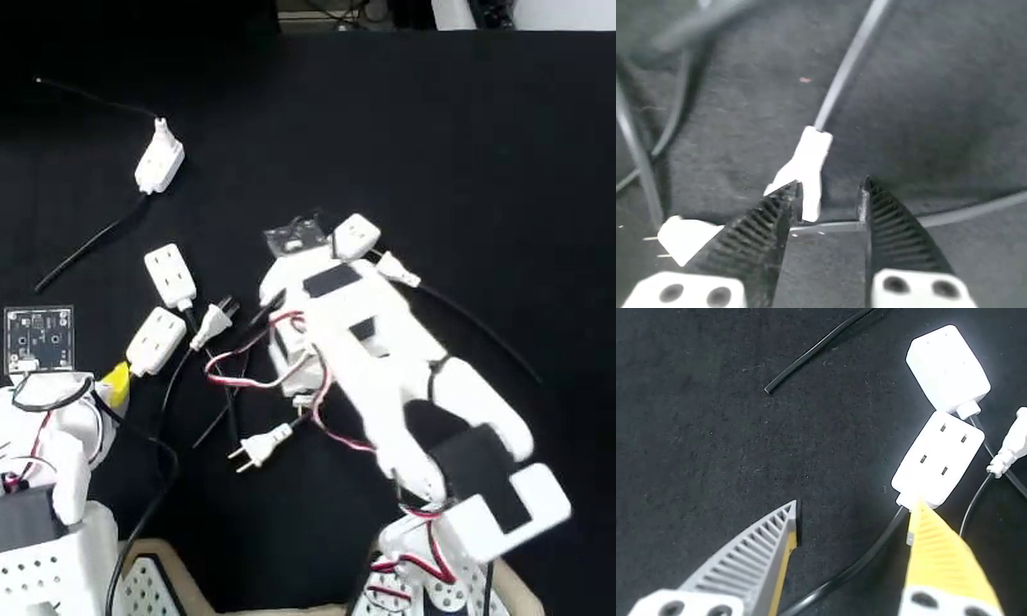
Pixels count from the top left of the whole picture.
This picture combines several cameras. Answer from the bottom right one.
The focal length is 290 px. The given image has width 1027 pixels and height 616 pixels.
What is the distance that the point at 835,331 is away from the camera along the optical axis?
215mm

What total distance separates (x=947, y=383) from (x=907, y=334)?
0.06 metres

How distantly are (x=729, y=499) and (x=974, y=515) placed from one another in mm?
144

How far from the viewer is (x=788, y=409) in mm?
200

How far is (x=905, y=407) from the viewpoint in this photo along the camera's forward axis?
19.0cm

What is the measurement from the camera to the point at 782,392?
0.674 ft

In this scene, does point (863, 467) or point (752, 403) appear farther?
point (752, 403)

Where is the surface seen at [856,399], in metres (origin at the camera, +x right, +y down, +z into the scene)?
(0.028, -0.040, 0.196)

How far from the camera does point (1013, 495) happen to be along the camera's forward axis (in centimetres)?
16.5

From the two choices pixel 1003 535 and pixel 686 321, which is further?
pixel 686 321

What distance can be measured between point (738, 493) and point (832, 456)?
0.06 m

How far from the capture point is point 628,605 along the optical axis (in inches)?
6.73

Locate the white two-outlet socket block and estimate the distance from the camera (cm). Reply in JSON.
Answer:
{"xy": [939, 458], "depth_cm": 15.7}

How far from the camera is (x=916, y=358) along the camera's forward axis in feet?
0.60

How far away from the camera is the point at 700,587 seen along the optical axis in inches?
3.15

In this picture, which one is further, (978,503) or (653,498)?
(653,498)

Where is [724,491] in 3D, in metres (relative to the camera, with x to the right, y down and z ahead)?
(-0.058, 0.021, 0.187)

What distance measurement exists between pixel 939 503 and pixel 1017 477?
0.06 meters
